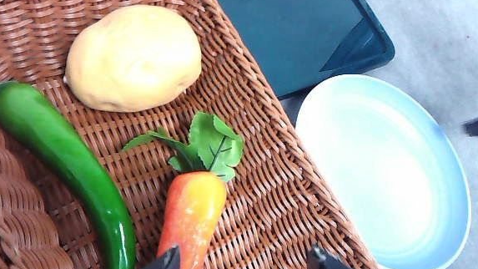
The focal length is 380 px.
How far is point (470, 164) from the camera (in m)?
0.440
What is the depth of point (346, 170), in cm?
36.1
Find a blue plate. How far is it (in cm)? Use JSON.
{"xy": [385, 158], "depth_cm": 38.6}
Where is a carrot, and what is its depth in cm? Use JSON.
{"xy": [197, 193], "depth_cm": 23.5}
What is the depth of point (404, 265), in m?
0.339
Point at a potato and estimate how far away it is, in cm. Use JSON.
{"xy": [135, 59], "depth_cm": 23.3}
